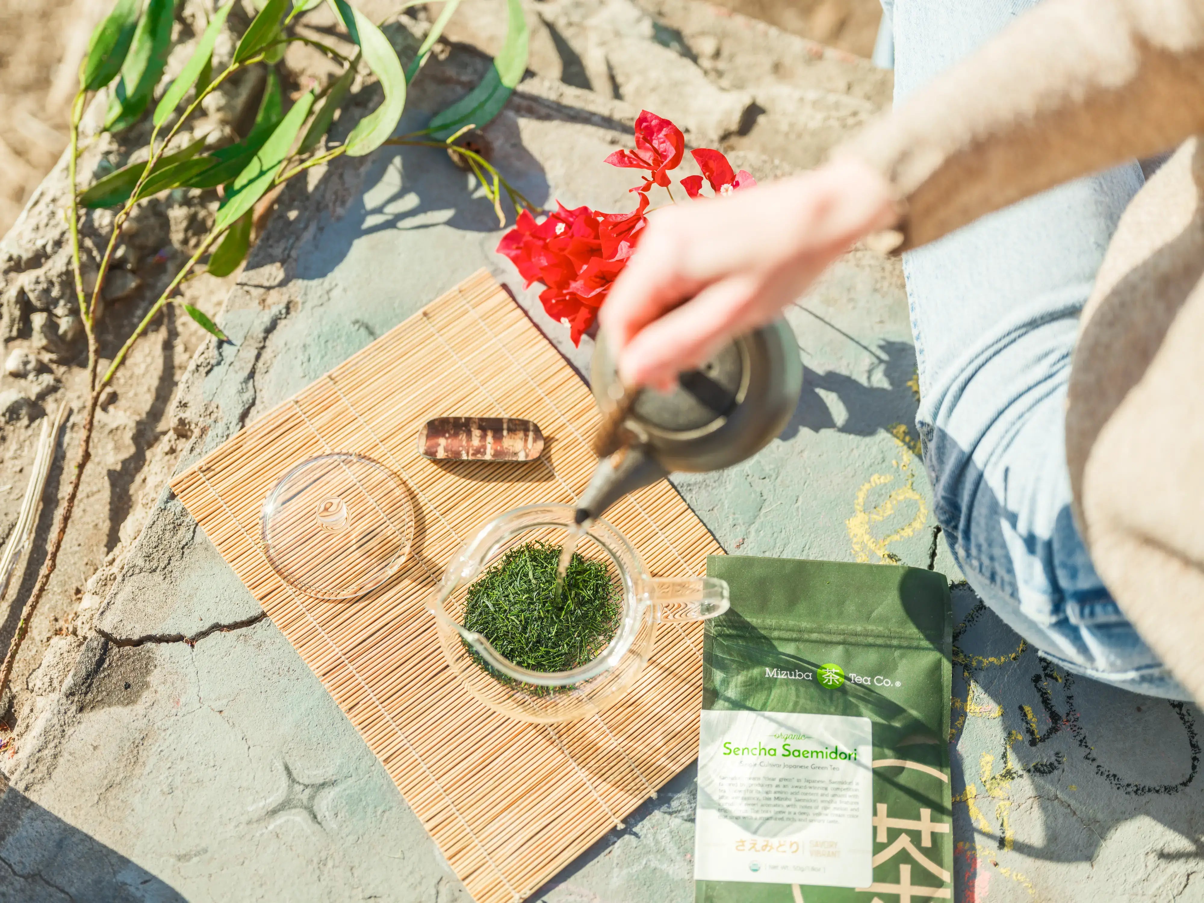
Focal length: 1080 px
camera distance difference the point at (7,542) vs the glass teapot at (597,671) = 12.1 centimeters
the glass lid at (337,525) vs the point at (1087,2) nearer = the point at (1087,2)
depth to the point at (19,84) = 80.4 centimeters
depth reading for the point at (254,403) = 62.1 centimeters
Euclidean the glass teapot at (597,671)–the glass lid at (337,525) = 17.2 centimeters
